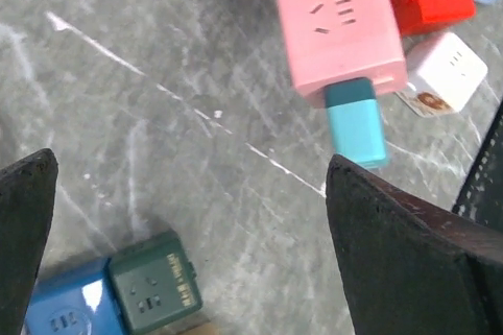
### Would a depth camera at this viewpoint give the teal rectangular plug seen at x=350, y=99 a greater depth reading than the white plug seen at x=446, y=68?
No.

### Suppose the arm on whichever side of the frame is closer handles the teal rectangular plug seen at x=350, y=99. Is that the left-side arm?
No.

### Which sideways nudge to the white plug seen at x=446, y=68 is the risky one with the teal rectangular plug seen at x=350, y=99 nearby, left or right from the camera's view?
Left.

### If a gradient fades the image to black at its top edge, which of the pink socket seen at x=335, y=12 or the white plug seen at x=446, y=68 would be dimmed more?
The pink socket.

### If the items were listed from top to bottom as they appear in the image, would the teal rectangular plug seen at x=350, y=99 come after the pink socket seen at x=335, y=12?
Yes.

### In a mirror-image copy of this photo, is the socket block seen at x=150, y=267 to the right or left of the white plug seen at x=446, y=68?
Right.

